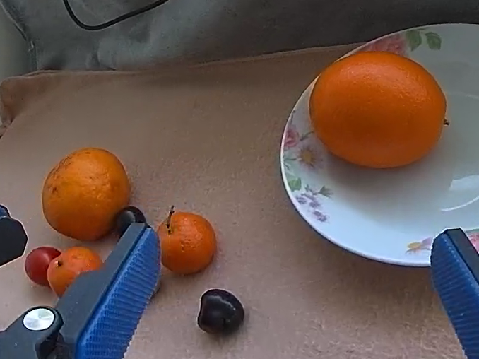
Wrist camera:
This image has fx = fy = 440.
* **the small dark round fruit at [220, 312] depth from viewpoint:** 20.4 cm.
* **true width of the tangerine at [378, 107]:** 7.5 cm.
* **Distance (the tangerine at [378, 107], the small dark round fruit at [220, 312]):** 13.2 cm.
